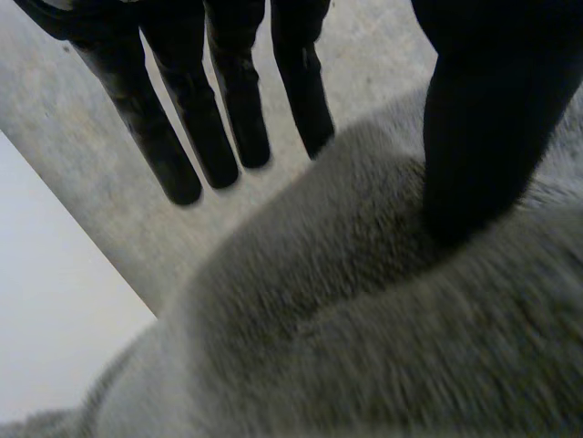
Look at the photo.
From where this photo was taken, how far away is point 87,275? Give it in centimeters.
about 40cm
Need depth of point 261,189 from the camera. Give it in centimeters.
about 47cm
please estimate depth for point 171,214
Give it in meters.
about 0.46m
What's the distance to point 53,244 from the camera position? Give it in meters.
about 0.39m
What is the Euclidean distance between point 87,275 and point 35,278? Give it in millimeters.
about 57mm
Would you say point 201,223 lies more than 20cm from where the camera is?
yes
